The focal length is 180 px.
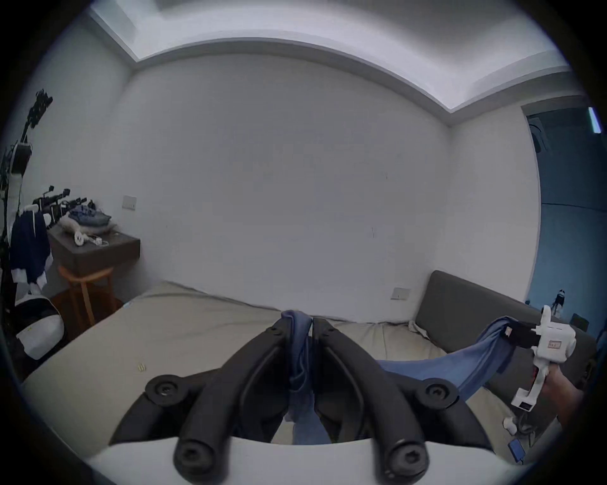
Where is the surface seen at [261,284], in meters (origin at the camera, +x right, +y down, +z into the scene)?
(-0.273, 0.263, 1.112)

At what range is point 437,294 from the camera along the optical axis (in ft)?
3.582

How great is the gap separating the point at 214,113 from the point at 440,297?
2.076 metres

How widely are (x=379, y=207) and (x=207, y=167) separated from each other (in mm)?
1153

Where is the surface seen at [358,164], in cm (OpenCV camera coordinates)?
(35.6, -51.5, 106.5)

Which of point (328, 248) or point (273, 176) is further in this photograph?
point (328, 248)

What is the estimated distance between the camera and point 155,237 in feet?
3.230

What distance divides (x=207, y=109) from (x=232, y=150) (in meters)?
0.416

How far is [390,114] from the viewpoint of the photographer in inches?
40.25

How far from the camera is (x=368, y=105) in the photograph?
1001 mm

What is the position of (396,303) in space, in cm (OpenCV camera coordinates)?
(72.4, 47.4, 124.2)

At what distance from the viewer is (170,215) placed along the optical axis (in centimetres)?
98.1

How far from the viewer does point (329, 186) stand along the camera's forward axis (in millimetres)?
1069

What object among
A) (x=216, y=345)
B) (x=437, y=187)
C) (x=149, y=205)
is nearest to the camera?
(x=216, y=345)

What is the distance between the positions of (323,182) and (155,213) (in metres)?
1.175

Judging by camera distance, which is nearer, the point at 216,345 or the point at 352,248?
the point at 216,345

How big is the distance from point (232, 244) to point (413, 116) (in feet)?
5.540

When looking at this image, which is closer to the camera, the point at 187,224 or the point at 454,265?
the point at 187,224

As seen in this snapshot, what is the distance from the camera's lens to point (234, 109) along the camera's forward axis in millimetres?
922

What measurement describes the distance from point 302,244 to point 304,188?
0.347 m

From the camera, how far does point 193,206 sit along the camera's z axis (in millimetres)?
995

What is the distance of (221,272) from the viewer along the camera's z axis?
107.3 centimetres

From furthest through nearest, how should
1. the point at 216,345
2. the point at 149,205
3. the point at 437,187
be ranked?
the point at 437,187
the point at 149,205
the point at 216,345
